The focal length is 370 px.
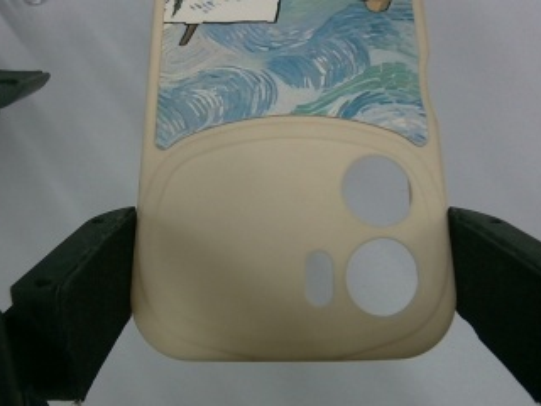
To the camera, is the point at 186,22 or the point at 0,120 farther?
the point at 0,120

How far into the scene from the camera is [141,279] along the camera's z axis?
8.2 centimetres

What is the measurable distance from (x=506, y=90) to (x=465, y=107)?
2.8 cm

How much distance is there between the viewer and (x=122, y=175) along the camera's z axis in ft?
0.78

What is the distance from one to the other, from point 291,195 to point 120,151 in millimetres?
190

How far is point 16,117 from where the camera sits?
0.793 ft

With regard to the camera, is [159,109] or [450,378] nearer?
[159,109]

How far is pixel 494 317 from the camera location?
75mm

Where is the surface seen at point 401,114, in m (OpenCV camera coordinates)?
(0.031, -0.021, 0.088)

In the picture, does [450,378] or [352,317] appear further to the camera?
[450,378]

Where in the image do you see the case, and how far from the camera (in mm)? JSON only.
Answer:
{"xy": [289, 237], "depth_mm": 80}

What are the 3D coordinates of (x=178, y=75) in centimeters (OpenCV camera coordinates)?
(-2.3, -3.1, 8.9)

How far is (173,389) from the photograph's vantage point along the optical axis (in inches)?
8.72

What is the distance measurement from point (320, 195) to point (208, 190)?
0.98 inches

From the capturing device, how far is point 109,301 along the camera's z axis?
7.4 cm

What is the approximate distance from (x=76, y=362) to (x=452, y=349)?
0.22 meters

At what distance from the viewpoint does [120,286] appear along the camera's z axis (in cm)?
7.9

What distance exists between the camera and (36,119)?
241 mm
